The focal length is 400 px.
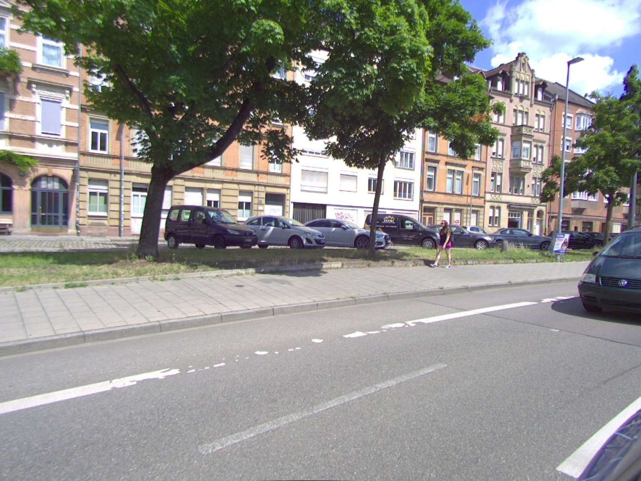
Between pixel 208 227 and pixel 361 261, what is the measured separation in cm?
612

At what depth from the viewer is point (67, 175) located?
22.4 meters

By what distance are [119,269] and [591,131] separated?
26.1 m

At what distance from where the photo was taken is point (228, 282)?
28.8 ft

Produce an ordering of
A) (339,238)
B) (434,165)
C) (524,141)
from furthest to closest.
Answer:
(524,141) → (434,165) → (339,238)

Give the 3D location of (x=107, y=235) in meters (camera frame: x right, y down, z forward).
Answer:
(-12.84, -0.30, 23.61)

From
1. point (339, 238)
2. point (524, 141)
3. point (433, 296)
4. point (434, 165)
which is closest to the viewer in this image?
point (433, 296)

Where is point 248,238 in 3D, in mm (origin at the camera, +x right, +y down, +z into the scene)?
(-2736, -74, 15027)

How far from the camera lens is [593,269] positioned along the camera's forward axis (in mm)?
7943

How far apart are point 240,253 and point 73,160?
51.6 ft

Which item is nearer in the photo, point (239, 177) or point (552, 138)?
point (239, 177)

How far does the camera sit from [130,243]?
10.3m

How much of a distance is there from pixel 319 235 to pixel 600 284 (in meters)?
10.5

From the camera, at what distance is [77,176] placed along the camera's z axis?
22.6 metres

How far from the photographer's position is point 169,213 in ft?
53.4

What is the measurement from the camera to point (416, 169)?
3687cm

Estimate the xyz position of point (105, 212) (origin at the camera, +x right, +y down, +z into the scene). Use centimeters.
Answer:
(-1310, -163, 2375)

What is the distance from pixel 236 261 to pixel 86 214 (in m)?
16.9

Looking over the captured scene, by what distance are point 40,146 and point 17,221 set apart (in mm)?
4216

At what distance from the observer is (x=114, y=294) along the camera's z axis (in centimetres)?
714

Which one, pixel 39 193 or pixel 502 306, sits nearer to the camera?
pixel 502 306

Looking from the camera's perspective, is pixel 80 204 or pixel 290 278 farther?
pixel 80 204

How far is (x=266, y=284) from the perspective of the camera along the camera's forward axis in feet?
29.2
